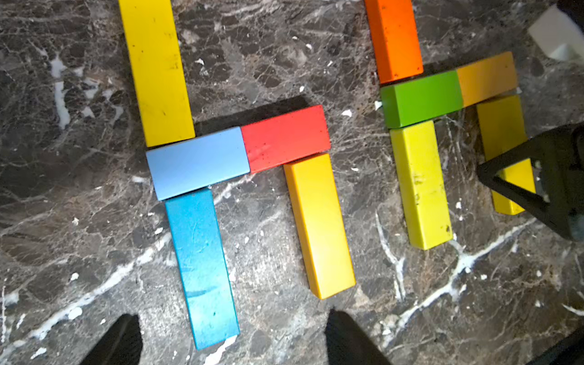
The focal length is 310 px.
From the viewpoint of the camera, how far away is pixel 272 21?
0.677 ft

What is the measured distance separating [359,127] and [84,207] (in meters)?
0.199

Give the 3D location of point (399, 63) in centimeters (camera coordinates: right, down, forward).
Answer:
(7.6, -8.3, 23.9)

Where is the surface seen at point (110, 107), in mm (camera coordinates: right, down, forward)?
(-110, -43, 166)

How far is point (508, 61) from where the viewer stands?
0.286 m

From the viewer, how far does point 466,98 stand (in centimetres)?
27.1

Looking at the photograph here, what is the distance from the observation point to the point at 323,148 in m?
0.216

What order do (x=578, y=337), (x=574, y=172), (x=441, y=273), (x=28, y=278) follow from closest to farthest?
1. (x=28, y=278)
2. (x=574, y=172)
3. (x=441, y=273)
4. (x=578, y=337)

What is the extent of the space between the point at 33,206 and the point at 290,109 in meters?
0.173

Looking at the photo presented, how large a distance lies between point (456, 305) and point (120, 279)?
0.890ft

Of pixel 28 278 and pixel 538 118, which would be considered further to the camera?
pixel 538 118

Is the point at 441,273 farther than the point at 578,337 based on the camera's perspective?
No

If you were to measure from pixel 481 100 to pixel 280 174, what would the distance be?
7.00 inches

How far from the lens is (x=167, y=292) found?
7.60 inches

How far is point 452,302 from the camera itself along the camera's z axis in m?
0.300

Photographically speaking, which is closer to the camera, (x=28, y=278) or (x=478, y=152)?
(x=28, y=278)

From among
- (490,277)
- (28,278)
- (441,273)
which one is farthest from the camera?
(490,277)

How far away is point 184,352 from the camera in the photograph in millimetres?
202

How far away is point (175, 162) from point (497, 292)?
30.2 cm

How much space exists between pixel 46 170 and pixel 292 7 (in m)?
0.189

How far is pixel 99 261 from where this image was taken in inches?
6.79

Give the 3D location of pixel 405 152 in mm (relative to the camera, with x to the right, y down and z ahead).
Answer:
(81, -23, 251)

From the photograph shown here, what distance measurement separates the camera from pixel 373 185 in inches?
10.12
